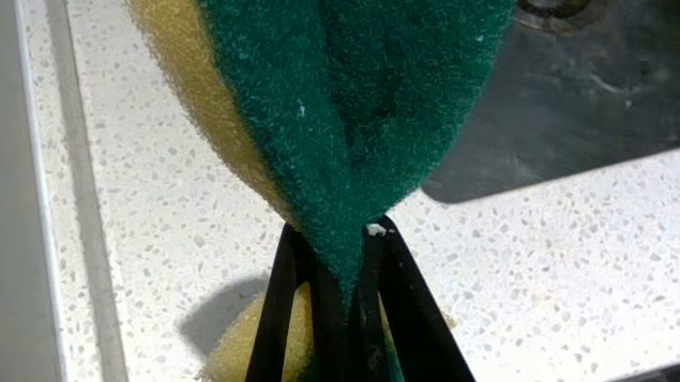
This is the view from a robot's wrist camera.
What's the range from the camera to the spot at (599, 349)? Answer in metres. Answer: The spot at (599, 349) lies at roughly 0.310 metres from the camera.
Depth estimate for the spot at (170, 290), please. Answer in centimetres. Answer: The spot at (170, 290) lies at roughly 31.7 centimetres from the camera.
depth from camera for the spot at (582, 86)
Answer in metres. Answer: In this image, the depth of the spot at (582, 86) is roughly 0.651 metres.
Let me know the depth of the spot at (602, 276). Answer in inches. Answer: The distance between the lens and the spot at (602, 276) is 12.8 inches.
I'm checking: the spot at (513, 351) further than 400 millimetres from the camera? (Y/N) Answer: N.
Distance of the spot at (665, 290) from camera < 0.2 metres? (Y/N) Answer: N.
